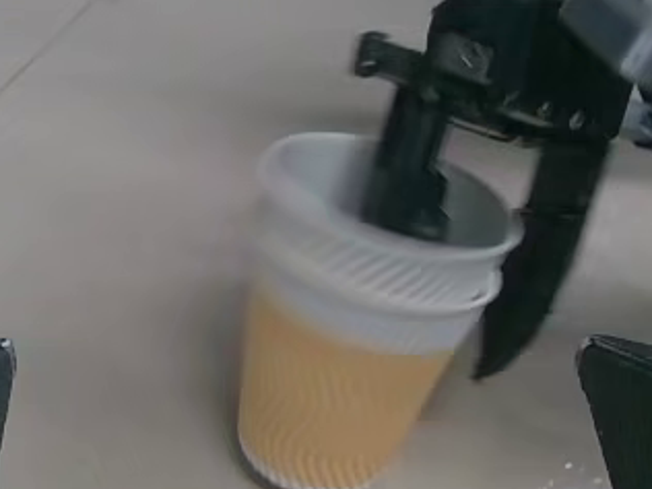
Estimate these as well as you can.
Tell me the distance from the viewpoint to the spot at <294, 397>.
About 9.1 inches
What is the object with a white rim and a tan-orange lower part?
It is a disposable cup, apparently nested with another one.
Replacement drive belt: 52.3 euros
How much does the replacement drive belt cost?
The replacement drive belt costs 52.3 euros.
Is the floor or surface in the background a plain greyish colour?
Yes, it's plain and greyish.
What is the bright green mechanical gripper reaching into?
The gripper is black, and it's reaching into a cup.
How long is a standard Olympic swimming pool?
50 metres
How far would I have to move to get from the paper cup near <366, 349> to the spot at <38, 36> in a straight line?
About 15.3 inches
